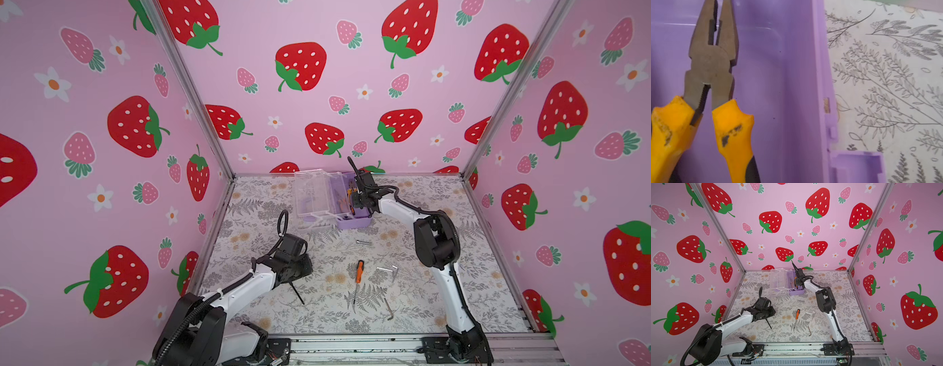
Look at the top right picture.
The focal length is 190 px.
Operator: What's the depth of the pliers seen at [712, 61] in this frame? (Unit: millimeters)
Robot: 94
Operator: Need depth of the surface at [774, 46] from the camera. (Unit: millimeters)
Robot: 169
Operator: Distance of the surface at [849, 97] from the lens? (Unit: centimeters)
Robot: 17.7
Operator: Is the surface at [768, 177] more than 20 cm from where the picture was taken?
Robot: no
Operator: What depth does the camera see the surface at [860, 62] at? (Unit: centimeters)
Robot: 19.0
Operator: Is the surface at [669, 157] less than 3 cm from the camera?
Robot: no
